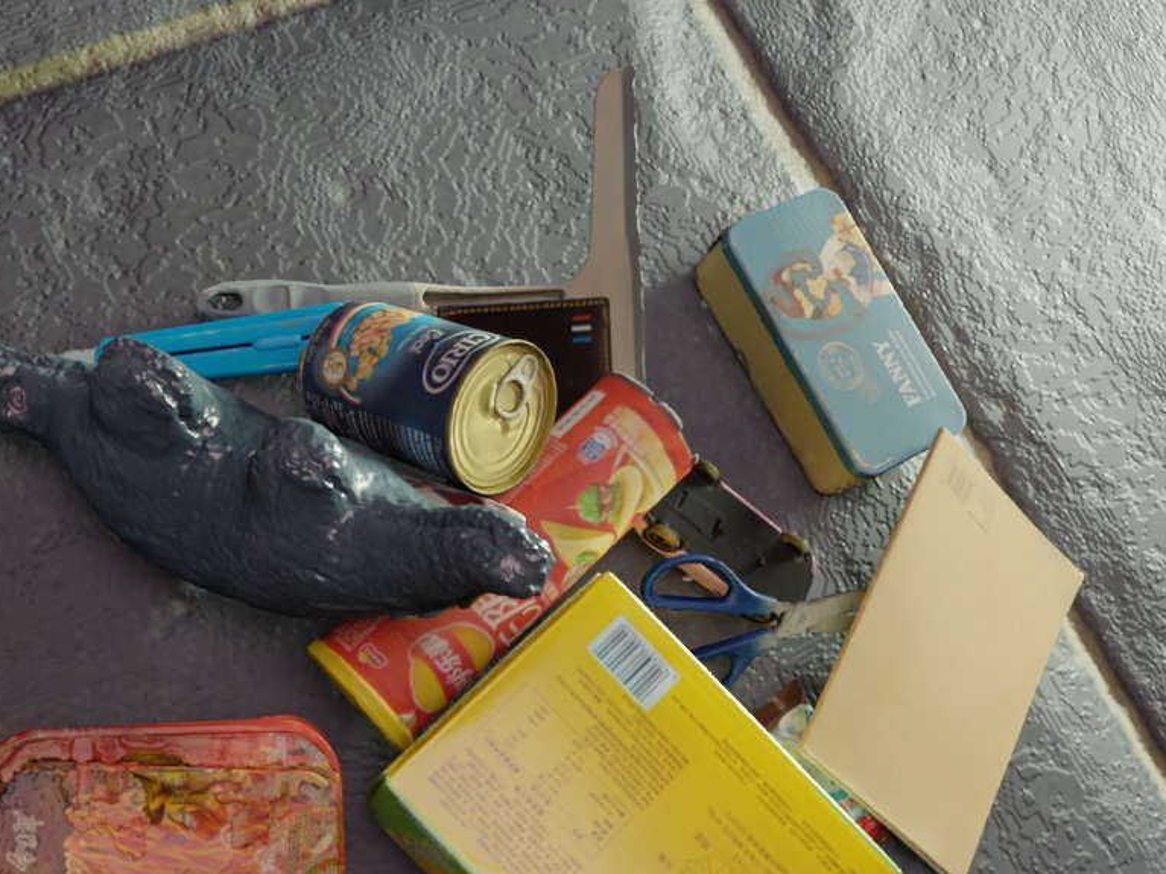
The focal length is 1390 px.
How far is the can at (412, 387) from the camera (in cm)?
69.6
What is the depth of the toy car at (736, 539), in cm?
78.3
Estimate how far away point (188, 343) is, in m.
0.725
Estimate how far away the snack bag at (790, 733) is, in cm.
76.5
